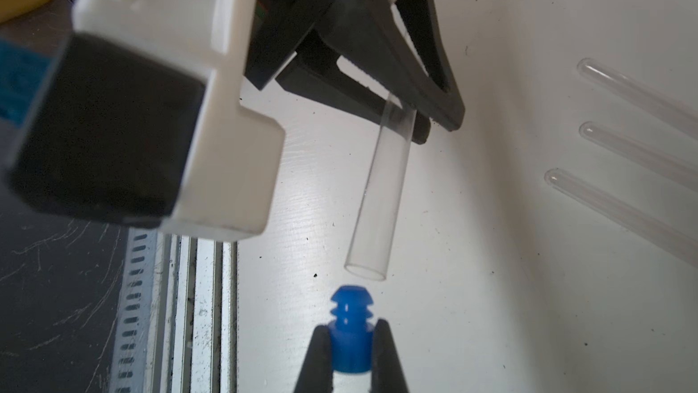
Input: Tell me the gap between the fingertips and the stopper @ (349, 327).
Output: 0.4 inches
